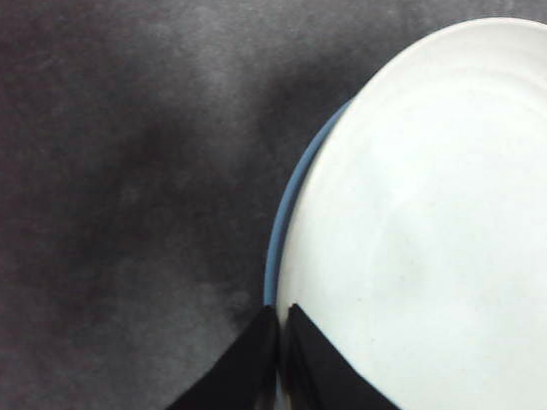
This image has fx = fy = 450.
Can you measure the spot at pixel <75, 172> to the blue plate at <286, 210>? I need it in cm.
Straight line: 8.4 cm.
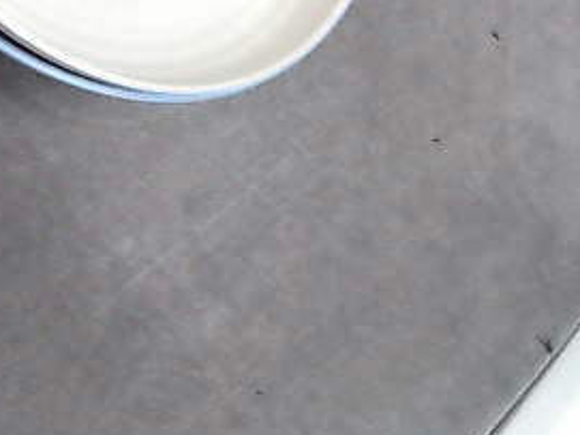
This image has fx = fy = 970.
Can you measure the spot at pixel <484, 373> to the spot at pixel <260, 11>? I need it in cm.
Straight line: 18.4 cm.
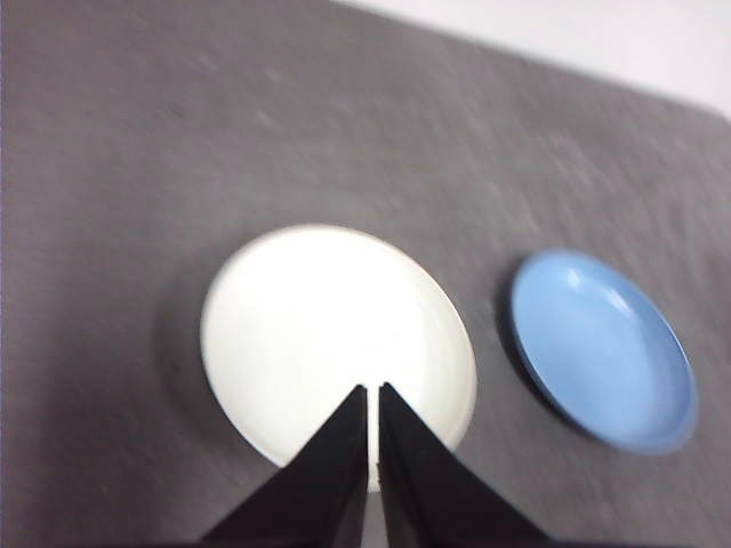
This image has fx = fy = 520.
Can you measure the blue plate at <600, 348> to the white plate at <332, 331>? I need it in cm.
Straight line: 27.1 cm.
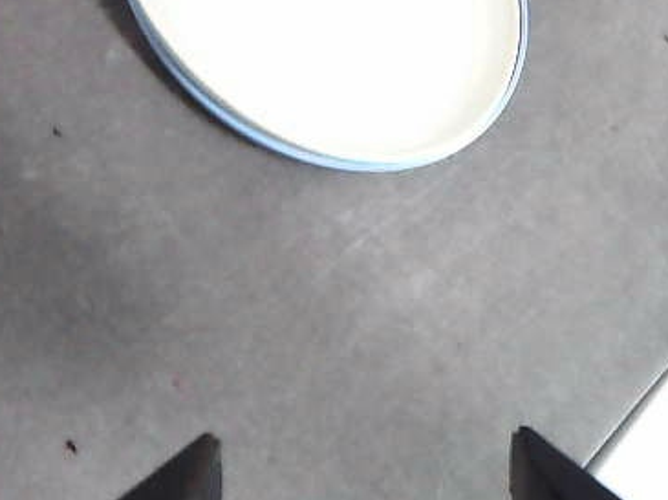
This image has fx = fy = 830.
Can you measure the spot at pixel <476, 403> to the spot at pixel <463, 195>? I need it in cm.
Straight line: 10.1 cm.
